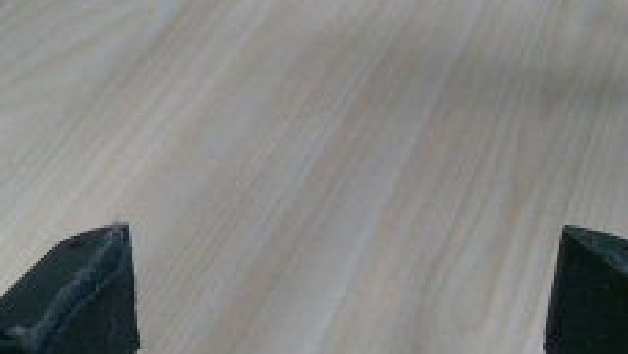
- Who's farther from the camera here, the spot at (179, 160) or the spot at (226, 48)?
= spot at (226, 48)
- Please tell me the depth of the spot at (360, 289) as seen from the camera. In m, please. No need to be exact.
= 0.17
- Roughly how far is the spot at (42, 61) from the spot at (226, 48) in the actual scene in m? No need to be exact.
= 0.07
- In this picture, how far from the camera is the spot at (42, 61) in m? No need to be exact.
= 0.24
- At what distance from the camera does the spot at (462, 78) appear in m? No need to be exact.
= 0.24
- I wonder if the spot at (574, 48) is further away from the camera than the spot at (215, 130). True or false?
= true
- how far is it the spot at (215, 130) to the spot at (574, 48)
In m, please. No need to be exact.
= 0.15
